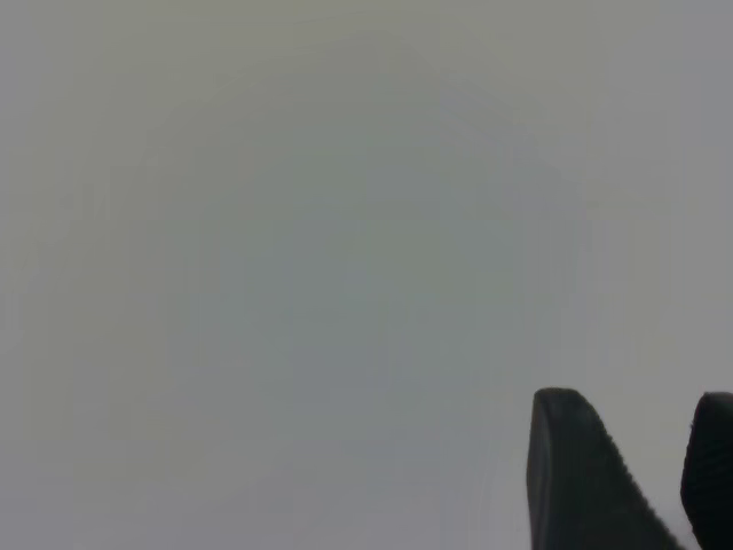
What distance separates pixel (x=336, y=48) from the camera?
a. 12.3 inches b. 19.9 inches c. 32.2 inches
a

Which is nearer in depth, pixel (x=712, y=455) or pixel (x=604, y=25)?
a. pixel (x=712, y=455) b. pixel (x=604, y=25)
a

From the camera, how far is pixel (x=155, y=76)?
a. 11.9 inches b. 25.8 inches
a

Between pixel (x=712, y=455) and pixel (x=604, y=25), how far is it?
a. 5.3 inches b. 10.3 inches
b

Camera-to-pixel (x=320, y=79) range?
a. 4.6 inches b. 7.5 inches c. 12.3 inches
c

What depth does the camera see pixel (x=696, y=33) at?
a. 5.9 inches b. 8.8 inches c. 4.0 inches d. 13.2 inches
d

